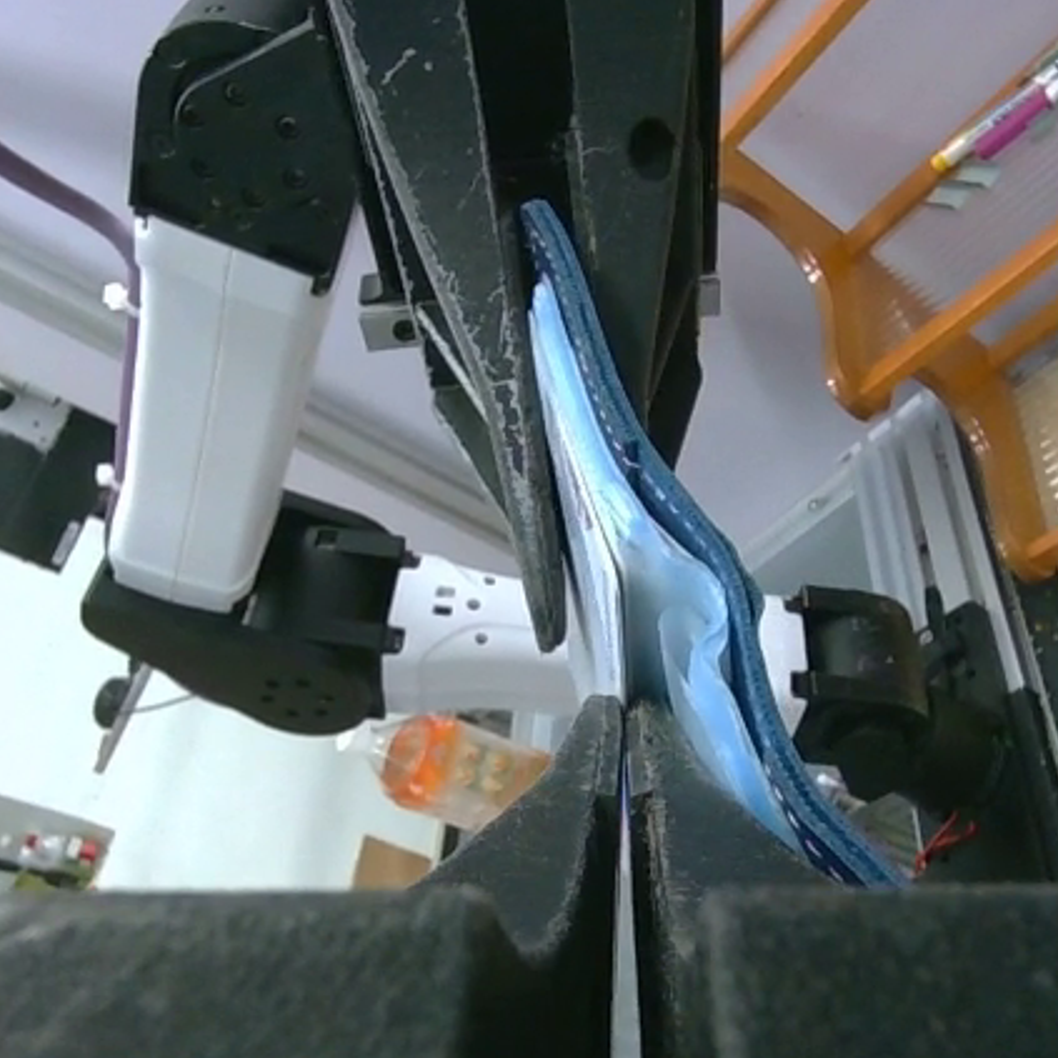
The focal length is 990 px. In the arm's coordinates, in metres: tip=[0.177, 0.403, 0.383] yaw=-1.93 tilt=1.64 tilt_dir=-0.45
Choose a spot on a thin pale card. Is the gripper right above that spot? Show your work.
Thin pale card: pixel (604, 616)
Where the gripper would land: right of the image
Error right in the image ~ 0.013 m, ignoring height (the point only appears left of the landing spot because of the viewpoint)
Error up in the image ~ 0.002 m
Image right, in the arm's axes = (cos(yaw), sin(yaw)) = (cos(-1.93), sin(-1.93)) = (-0.352, -0.936)
Image up, in the arm's axes = (-sin(yaw), cos(yaw)) = (0.936, -0.352)
Move = error right * image right + error up * image up = 0.013 * (-0.352, -0.936) + 0.002 * (0.936, -0.352) = (-0.003, -0.013) m
New position = tip + move = (0.177, 0.403) + (-0.003, -0.013) = (0.174, 0.390) m
Length of the move = sqrt((-0.003)**2 + (-0.013)**2) = 0.013 m
Lined up (within 0.02 m)? 0.013 < 0.02, so yes
